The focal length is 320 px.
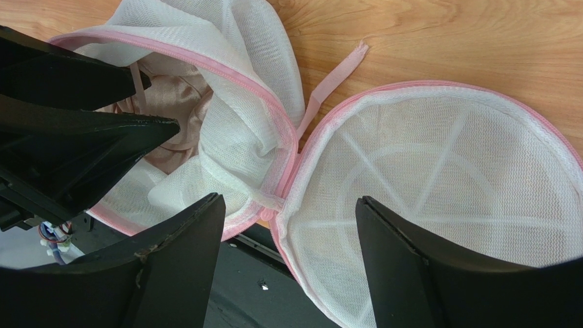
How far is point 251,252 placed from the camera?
25.8 centimetres

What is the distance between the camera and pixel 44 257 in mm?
460

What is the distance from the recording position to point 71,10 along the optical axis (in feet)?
1.192

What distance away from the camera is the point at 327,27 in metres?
0.204

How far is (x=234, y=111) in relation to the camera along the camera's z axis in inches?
6.60

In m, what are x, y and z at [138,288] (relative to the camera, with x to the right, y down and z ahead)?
(-0.035, 0.028, 0.071)

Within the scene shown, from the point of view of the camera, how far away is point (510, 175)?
16.1 centimetres

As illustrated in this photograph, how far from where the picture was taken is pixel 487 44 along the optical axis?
16.1 centimetres

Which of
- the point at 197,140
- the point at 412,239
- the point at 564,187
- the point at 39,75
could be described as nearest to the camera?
the point at 412,239

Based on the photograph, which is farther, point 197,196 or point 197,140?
point 197,140

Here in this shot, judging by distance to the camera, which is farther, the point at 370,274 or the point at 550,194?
the point at 550,194

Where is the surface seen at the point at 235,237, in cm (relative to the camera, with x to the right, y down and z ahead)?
(-4.8, 6.3, 26.7)

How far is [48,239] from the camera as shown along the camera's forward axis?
1.402 feet

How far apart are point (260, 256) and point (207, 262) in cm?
13.4

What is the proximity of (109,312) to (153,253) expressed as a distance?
0.021m

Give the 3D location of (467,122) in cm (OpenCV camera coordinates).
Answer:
(9.4, -2.2, 16.9)

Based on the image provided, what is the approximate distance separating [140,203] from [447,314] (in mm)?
208

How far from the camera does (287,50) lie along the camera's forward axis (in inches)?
7.25

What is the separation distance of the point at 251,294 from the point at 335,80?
0.593 ft

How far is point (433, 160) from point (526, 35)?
7.4 centimetres

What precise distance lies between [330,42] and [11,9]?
50.0 cm

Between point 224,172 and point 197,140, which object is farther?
point 197,140

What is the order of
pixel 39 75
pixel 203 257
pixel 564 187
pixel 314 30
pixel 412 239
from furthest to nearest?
pixel 314 30, pixel 39 75, pixel 564 187, pixel 203 257, pixel 412 239
